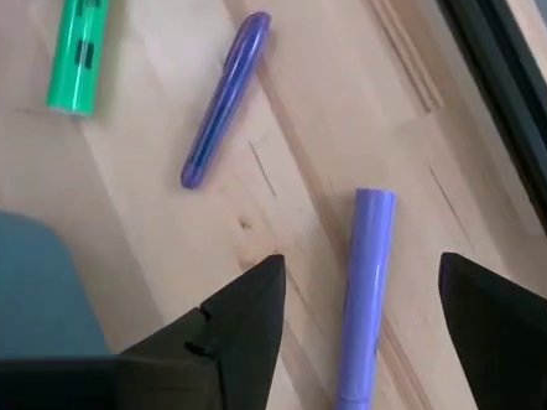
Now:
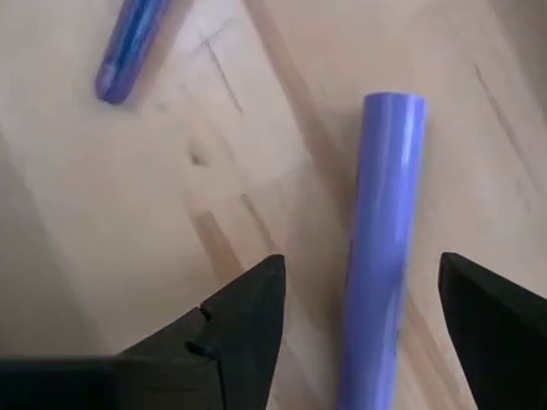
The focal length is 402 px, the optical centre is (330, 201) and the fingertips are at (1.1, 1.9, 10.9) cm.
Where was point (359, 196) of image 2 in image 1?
[352, 254]
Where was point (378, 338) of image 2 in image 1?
[364, 341]
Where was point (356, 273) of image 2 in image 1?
[350, 301]
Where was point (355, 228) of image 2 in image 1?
[350, 274]
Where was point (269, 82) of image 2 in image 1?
[293, 175]
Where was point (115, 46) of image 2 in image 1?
[195, 153]
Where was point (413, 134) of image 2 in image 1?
[388, 216]
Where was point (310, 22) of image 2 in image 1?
[321, 137]
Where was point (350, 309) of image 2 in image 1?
[346, 324]
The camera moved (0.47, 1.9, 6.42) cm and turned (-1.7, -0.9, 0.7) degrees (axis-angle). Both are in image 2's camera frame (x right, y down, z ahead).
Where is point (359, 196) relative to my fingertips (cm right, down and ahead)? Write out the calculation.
Match in image 1: (352, 254)
Lens distortion: small
With the camera's turn undone = (352, 254) rotated by (1.7, 0.9, -0.7) degrees = (359, 242)
Parallax in y = 242 - 196 = 46 px
Pixels from centre = 242 - 201 = 41 px
Depth = (focal length × move down - pixels from centre × move ahead) / parallax = (402 × 1.9 - 41 × 6.42) / 46 = (763.8 - 263.22) / 46 = 500.58 / 46 = 10.9 cm
Right of the camera = (x - centre x) × depth / focal length = (359 - 330) × 10.9 / 402 = 0.8 cm
Down from the camera = (y - centre y) × depth / focal length = (196 - 201) × 10.9 / 402 = -0.1 cm
From the fingertips = (right, down, depth) - fingertips = (0.8, -0.1, 10.9) - (1.1, 1.9, 10.9) = (-0.3, -2.0, 0.0) cm
If I closed now, would that point be between the fingertips? no
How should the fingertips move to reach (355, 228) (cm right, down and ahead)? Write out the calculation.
Match in image 1: (350, 274)
Lens distortion: small
With the camera's turn undone = (350, 274) rotated by (1.7, 0.9, -0.7) degrees = (357, 262)
Parallax in y = 262 - 228 = 34 px
Pixels from centre = 262 - 201 = 61 px
Depth = (focal length × move down - pixels from centre × move ahead) / parallax = (402 × 1.9 - 61 × 6.42) / 34 = (763.8 - 391.62) / 34 = 372.18 / 34 = 10.9 cm
Right of the camera = (x - centre x) × depth / focal length = (355 - 330) × 10.9 / 402 = 0.7 cm
Down from the camera = (y - centre y) × depth / focal length = (228 - 201) × 10.9 / 402 = 0.7 cm
From the fingertips = (right, down, depth) - fingertips = (0.7, 0.7, 10.9) - (1.1, 1.9, 10.9) = (-0.4, -1.2, 0.0) cm
If I closed now, would that point be between the fingertips? maybe
